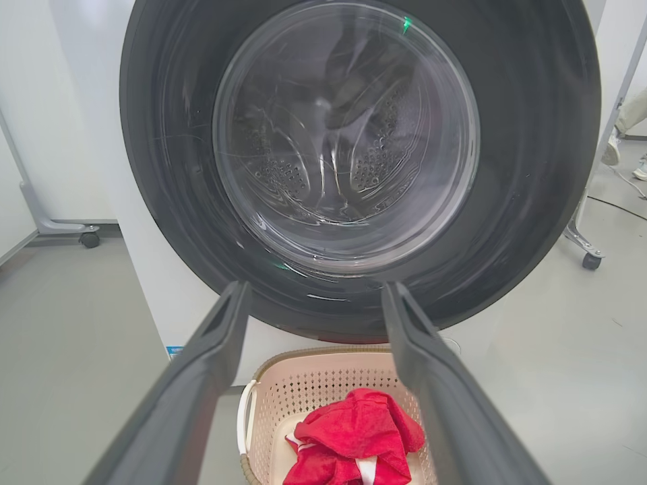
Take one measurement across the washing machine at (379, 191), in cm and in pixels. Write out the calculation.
Physical span: about 52.6 cm
Endpoints: (108, 191), (582, 191)
Apparent span = 582 - 108 = 474 px
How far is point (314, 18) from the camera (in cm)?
32.5
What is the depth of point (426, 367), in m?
0.07
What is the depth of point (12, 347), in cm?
69.7
